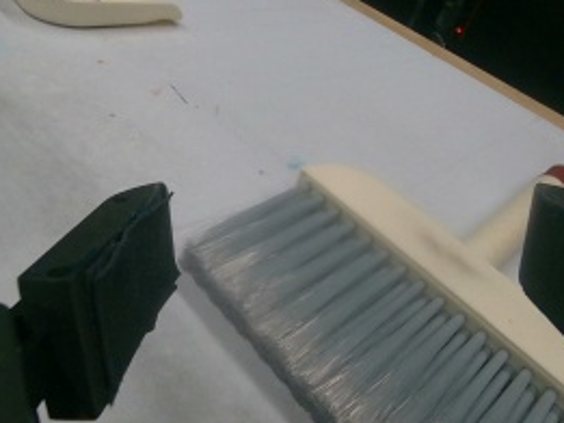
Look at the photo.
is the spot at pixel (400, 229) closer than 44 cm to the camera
yes
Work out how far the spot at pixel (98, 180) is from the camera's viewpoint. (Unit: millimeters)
213 mm
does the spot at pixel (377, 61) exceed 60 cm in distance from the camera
no
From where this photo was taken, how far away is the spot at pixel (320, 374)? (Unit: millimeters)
149 mm
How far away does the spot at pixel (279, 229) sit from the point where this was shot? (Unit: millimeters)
192 mm
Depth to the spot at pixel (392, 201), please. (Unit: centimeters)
21.2 cm
